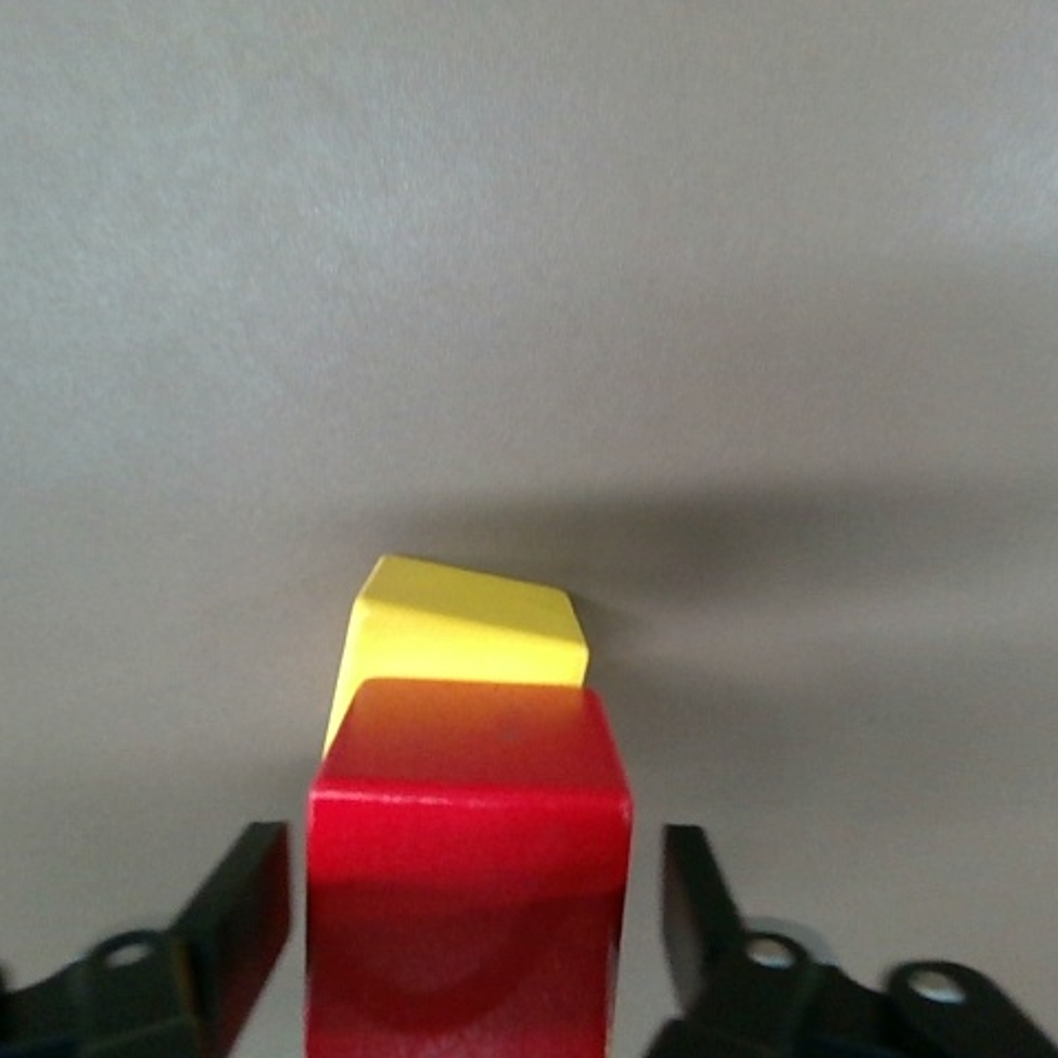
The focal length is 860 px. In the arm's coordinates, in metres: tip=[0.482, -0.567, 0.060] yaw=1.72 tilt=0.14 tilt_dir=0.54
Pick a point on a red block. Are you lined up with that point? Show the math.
Red block: at (470, 851)
Where the gripper would land: (475, 861)
Offset right in the image ≈ 0.000 m
Offset up in the image ≈ 0.021 m
Image right, in the arm's axes = (cos(yaw), sin(yaw)) = (cos(1.72), sin(1.72)) = (-0.149, 0.989)
Image up, in the arm's axes = (-sin(yaw), cos(yaw)) = (-0.989, -0.149)
Move = offset right * image right + offset up * image up = 0.000 * (-0.149, 0.989) + 0.021 * (-0.989, -0.149) = (-0.021, -0.003) m
Goal = tip + move = (0.482, -0.567) + (-0.021, -0.003) = (0.461, -0.570) m
Length of the move = sqrt((-0.021)^2 + (-0.003)^2) = 0.021 m
Lined up (within 0.02 m)? 0.021 >= 0.02, so no
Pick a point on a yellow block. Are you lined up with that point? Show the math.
Yellow block: at (463, 633)
Where the gripper would land: (475, 861)
Offset right in the image ≈ -0.001 m
Offset up in the image ≈ 0.041 m
Image right, in the arm's axes = (cos(yaw), sin(yaw)) = (cos(1.72), sin(1.72)) = (-0.149, 0.989)
Image up, in the arm's axes = (-sin(yaw), cos(yaw)) = (-0.989, -0.149)
Move = offset right * image right + offset up * image up = -0.001 * (-0.149, 0.989) + 0.041 * (-0.989, -0.149) = (-0.040, -0.007) m
Goal = tip + move = (0.482, -0.567) + (-0.040, -0.007) = (0.442, -0.574) m
Length of the move = sqrt((-0.040)^2 + (-0.007)^2) = 0.041 m
Lined up (within 0.02 m)? 0.041 >= 0.02, so no
